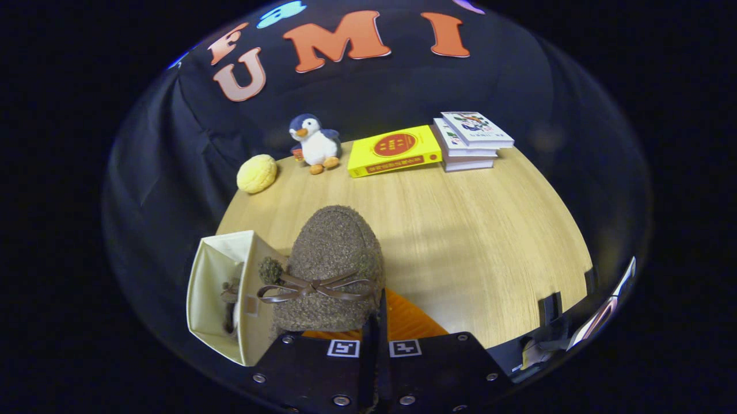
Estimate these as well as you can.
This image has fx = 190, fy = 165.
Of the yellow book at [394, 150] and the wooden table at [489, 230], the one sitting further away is the yellow book.
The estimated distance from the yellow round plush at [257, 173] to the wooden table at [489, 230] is 71.1 centimeters.
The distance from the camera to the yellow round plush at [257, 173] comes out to 55.0 centimeters.
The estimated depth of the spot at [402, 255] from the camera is 35.8 centimeters.
